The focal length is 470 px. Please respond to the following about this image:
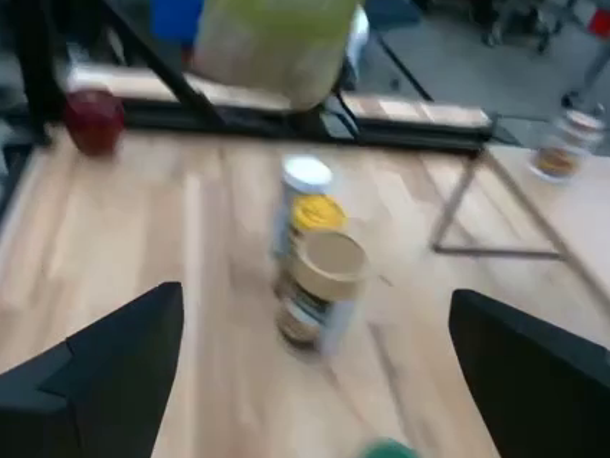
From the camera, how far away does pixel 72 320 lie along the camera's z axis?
400 mm

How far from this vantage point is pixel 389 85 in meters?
3.008

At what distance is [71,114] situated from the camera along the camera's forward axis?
21.01 inches

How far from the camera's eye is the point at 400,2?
2635mm

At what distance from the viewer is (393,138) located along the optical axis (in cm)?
75.5

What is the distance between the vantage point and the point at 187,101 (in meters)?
0.628

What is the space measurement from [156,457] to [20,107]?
1.610 ft

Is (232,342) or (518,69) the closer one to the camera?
(232,342)

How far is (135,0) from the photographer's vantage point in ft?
7.626

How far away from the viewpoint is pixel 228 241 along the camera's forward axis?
517mm

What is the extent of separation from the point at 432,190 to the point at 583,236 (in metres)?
0.298

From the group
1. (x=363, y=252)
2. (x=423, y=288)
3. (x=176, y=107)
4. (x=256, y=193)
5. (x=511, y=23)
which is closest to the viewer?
(x=363, y=252)

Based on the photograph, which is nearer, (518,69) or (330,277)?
(330,277)

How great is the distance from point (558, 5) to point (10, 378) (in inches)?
187.69

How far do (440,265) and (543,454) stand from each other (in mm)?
502

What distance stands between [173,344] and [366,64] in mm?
3357

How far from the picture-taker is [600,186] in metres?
0.477

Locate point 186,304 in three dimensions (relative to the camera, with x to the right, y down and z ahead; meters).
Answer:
(-0.114, 0.072, 0.440)

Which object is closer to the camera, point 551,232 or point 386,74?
point 551,232

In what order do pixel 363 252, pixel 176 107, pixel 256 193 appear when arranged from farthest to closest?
pixel 176 107 > pixel 256 193 > pixel 363 252

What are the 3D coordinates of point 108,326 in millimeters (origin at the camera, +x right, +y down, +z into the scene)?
(-34, 17, 79)

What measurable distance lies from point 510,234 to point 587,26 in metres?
3.634

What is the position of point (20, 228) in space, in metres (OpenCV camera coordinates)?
(-0.296, -0.001, 0.465)
